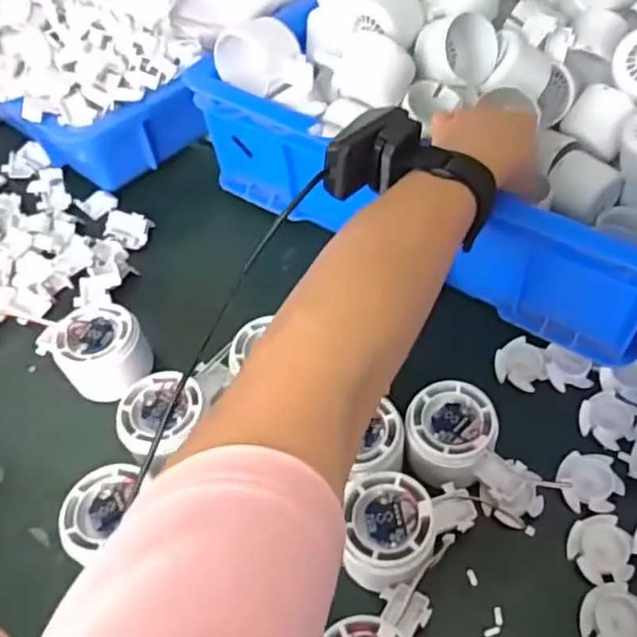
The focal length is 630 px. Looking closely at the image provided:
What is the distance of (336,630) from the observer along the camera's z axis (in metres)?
0.329

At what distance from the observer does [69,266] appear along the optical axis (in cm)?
56.5

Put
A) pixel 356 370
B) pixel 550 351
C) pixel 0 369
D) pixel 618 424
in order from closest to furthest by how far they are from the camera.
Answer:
pixel 356 370 → pixel 618 424 → pixel 550 351 → pixel 0 369

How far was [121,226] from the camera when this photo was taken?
1.914ft

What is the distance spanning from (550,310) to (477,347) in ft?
0.203

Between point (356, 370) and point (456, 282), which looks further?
point (456, 282)

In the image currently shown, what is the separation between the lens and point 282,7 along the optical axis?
597 mm

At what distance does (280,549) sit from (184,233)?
45.5cm

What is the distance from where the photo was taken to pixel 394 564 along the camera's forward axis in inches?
13.76

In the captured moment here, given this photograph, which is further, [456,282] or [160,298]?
[160,298]

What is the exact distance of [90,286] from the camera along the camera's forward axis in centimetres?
53.9

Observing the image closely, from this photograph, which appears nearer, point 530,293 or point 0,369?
point 530,293

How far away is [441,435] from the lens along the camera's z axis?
0.393 meters

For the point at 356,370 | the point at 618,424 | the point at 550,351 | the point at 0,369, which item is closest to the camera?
the point at 356,370

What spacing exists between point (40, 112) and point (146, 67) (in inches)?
3.94

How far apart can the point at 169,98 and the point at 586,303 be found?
41.2 cm

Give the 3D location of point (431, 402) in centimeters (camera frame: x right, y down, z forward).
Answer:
(7.5, 5.5, 40.6)

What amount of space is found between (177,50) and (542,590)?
1.774 feet

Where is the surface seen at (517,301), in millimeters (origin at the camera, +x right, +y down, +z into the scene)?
(153, -13, 469)

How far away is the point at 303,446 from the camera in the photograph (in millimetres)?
219

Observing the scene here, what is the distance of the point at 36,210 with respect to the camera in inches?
24.24

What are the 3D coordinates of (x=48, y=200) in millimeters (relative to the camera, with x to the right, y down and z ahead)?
(-254, -113, 625)

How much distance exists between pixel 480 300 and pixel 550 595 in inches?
8.67
